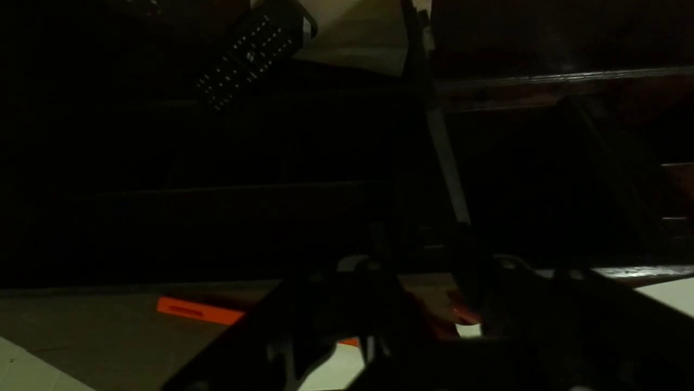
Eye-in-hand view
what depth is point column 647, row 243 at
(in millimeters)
326 mm
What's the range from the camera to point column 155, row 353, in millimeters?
391 mm
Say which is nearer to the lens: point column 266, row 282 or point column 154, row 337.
point column 266, row 282
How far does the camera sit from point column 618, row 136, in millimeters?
408 mm
